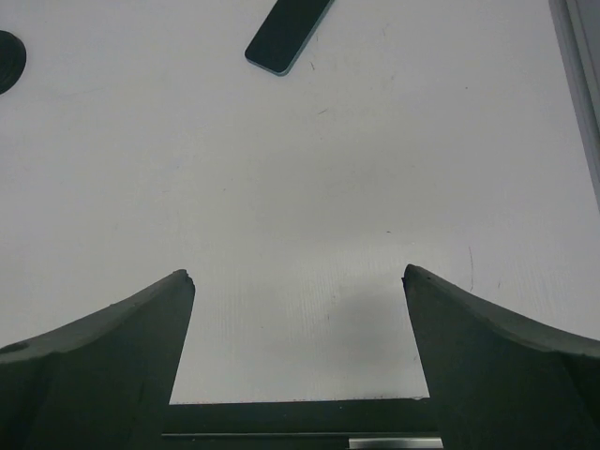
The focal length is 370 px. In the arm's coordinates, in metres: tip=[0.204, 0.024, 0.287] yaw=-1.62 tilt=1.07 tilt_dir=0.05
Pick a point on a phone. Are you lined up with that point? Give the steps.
Phone: at (284, 33)
Where the gripper would land, going straight down: (347, 288)
Error right in the picture ≈ -0.071 m
Error up in the picture ≈ 0.333 m
Picture right, in the arm's axes = (cos(yaw), sin(yaw)) = (cos(-1.62), sin(-1.62)) = (-0.049, -0.999)
Picture up, in the arm's axes = (-sin(yaw), cos(yaw)) = (0.999, -0.049)
Move = error right × picture right + error up × picture up = -0.071 × (-0.049, -0.999) + 0.333 × (0.999, -0.049) = (0.336, 0.055) m
Target = tip + move = (0.204, 0.024) + (0.336, 0.055) = (0.540, 0.079) m
Length of the move = √(0.336² + 0.055²) = 0.340 m
Lined up (within 0.02 m)? 0.340 ≥ 0.02, so no
